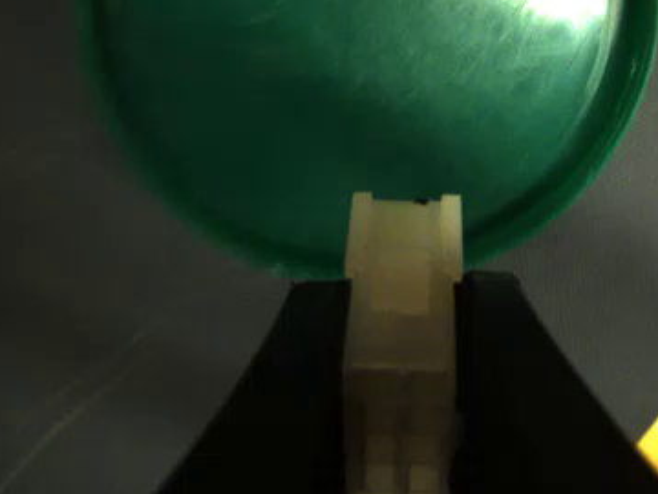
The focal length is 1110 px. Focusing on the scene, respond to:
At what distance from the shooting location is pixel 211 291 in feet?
0.650

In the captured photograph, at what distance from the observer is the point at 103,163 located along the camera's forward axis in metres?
0.189

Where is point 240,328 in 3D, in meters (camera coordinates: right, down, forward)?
(-0.016, 0.015, 0.202)

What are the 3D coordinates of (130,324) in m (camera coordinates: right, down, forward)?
(-0.035, 0.014, 0.202)

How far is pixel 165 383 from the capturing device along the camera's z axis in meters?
0.207

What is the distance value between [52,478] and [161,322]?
4.1cm

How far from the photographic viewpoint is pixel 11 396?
0.686ft

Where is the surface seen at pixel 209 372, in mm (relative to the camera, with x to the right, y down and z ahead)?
(-22, 23, 206)

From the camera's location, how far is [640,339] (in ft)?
0.679

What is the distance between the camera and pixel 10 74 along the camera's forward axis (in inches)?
7.13

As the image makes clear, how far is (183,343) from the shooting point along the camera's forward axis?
0.203 m

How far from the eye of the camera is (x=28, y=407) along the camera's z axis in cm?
21.0

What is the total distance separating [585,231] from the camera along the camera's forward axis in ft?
0.645
